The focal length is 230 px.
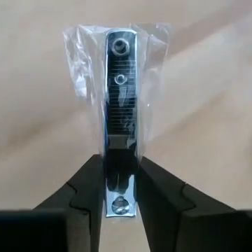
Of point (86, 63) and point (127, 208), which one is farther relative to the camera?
point (86, 63)

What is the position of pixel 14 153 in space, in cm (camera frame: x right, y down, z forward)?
(-6.9, 1.7, 13.3)

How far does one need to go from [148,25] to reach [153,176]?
0.130 meters

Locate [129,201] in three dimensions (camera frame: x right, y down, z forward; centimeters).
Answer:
(0.1, 3.2, 9.7)

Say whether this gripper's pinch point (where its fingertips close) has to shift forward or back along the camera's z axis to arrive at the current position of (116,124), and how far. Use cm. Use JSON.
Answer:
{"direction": "back", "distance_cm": 2.0}

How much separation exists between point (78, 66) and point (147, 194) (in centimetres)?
10.1

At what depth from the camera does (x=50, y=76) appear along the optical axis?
143 mm

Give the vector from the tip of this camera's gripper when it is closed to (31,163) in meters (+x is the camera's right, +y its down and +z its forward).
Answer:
(-0.057, 0.004, 0.027)

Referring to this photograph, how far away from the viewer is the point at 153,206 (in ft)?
0.256

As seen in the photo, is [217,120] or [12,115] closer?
[12,115]

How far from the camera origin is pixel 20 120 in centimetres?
13.5

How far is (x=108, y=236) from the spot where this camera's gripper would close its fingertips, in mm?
73

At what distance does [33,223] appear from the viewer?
0.033m

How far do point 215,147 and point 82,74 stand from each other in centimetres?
12.1

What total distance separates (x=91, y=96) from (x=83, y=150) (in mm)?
37

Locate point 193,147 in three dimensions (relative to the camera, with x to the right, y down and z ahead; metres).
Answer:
(0.052, 0.017, 0.185)

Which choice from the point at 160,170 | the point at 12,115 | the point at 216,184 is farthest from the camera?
the point at 216,184

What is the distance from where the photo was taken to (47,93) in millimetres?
142

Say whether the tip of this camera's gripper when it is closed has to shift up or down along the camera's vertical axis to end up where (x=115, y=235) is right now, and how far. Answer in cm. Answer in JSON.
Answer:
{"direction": "down", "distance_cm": 5.7}

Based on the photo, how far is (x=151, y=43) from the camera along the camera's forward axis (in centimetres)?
17.3

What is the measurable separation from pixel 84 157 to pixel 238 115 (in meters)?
0.137

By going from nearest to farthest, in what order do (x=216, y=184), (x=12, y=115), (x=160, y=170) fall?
(x=160, y=170)
(x=12, y=115)
(x=216, y=184)

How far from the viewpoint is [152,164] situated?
0.094 metres

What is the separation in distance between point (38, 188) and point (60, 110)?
52mm

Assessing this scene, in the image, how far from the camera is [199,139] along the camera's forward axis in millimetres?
187

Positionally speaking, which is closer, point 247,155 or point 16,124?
point 16,124

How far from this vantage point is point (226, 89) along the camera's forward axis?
20.0 centimetres
